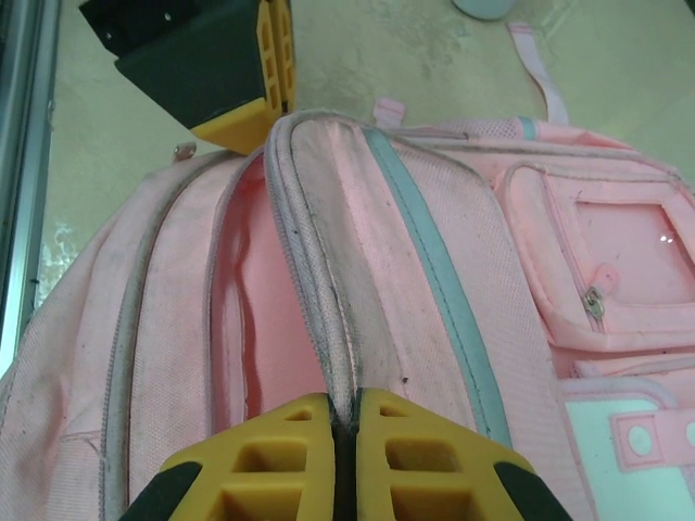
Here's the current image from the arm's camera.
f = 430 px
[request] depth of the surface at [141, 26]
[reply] Around 13.2 cm.
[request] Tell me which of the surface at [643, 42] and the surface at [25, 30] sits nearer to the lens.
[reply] The surface at [25, 30].
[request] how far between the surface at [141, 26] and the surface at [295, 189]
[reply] Around 7.9 cm.
